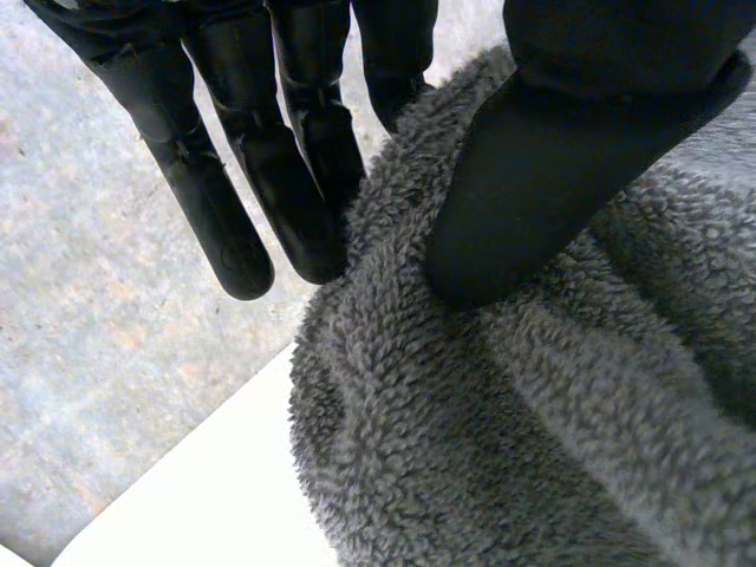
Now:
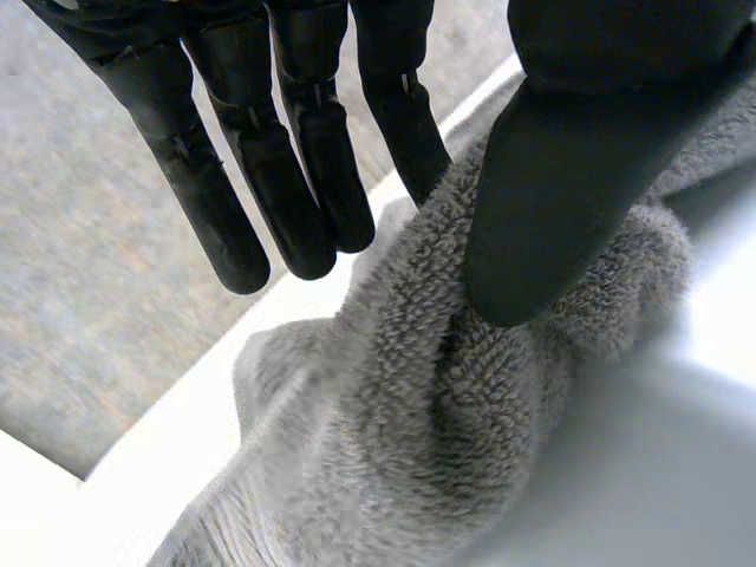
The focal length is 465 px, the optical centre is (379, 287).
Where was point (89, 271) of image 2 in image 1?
[75, 347]
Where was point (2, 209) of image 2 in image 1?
out of view
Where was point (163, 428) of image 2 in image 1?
[141, 521]
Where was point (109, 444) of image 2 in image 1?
[76, 530]
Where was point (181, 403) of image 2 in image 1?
[162, 493]
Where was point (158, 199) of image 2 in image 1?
[155, 278]
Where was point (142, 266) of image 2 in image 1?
[131, 344]
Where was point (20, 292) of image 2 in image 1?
[0, 368]
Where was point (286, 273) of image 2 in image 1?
[277, 354]
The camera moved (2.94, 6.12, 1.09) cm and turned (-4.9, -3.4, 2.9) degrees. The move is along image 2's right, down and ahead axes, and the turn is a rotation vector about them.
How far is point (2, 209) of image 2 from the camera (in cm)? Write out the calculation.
Match in image 1: out of view, so can't triangulate
Estimated depth ≈ 52.6 cm
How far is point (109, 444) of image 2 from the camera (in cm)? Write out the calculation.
Match in image 1: (76, 530)
Lens distortion: small
With the camera's turn undone = (76, 530) rotated by (4.9, 3.4, -2.9) degrees = (135, 487)
Disparity in y = 487 − 444 = 43 px
Pixels from centre = 487 − 287 = 200 px
Depth = (focal length × move down − pixels from centre × move ahead) ÷ disparity = (465 × 6.12 − 200 × 1.09) ÷ 43 = (2845.8 − 218) ÷ 43 = 2627.8 ÷ 43 = 61.1 cm
